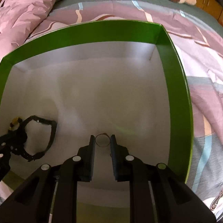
The camera is separated from the watch at pixel (50, 135) by 135 mm.
The surface at (143, 129) sits 127 mm from the camera.
The depth of the surface at (19, 103) is 151 mm.
